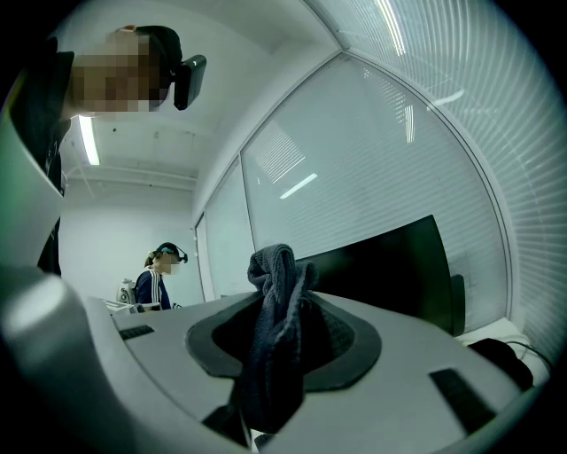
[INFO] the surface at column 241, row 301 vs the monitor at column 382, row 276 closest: surface at column 241, row 301
